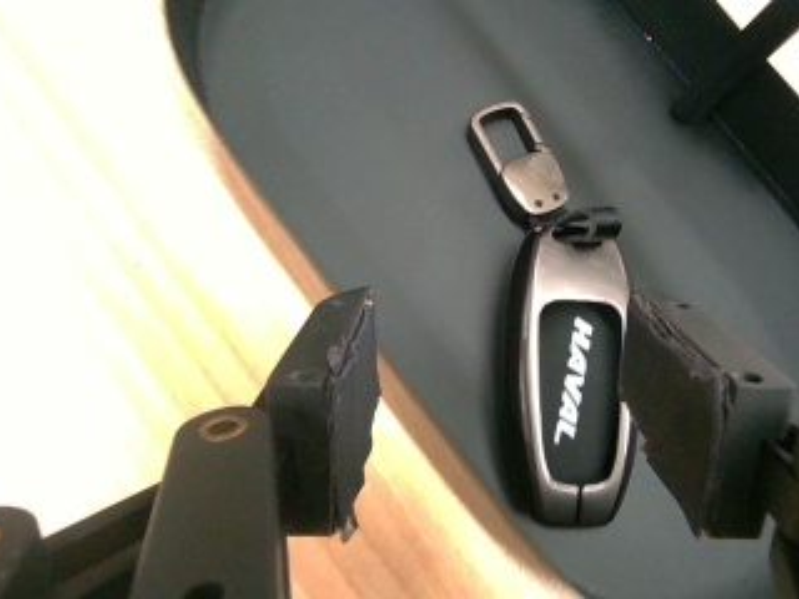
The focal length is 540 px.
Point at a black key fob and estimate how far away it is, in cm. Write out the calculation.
Location: (570, 288)
Edges: (563, 242), (573, 524)
Span in the image = √((573 − 563)² + (524 − 242)²) = 282 px
Physical span ≈ 8.3 cm
Depth = focal length × physical span / span in the image = 540 × 8.3 / 282 = 15.9 cm
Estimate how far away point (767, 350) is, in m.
0.185
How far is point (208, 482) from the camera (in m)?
0.057
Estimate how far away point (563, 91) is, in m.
0.195
